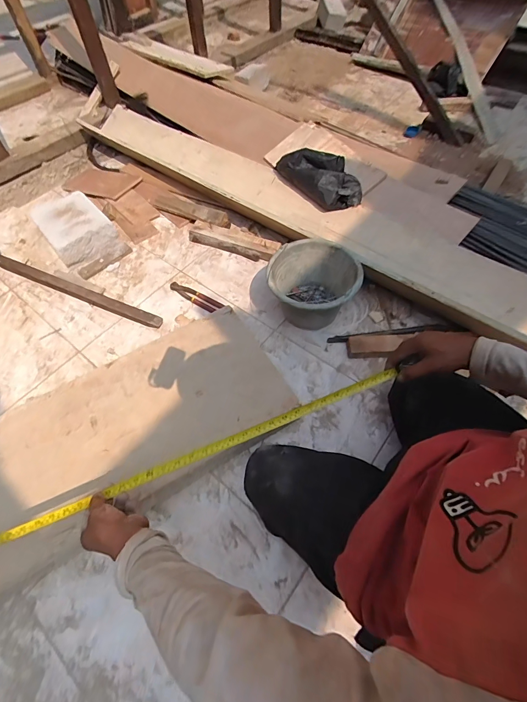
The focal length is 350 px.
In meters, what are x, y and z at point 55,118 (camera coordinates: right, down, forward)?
(-1.114, -1.242, 1.776)

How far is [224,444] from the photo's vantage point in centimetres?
61.4

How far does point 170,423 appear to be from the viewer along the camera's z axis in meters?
0.777

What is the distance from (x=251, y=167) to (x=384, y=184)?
1.596ft

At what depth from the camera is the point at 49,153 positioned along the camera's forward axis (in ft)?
4.992

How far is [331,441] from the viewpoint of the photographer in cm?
82.9

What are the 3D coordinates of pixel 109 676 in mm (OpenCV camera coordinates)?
(-268, 564, 626)

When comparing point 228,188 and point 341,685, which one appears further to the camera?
point 228,188

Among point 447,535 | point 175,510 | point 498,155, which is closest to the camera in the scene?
point 447,535

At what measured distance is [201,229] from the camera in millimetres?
1179

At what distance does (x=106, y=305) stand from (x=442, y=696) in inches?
41.77

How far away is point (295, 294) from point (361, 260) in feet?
0.720

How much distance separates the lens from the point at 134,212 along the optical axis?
1.283 metres

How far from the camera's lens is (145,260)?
1165mm

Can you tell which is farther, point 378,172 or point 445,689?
point 378,172

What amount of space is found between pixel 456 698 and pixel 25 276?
4.472ft

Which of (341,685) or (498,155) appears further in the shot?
(498,155)

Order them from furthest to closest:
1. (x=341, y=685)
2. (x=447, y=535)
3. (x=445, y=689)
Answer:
(x=447, y=535), (x=341, y=685), (x=445, y=689)

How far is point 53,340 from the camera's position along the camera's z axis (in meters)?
1.010

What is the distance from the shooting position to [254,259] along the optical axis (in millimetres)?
1144

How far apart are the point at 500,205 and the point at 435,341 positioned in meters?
0.935

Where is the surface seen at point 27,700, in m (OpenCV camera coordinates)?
(-0.404, 0.594, 0.614)

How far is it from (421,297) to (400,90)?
61.39 inches
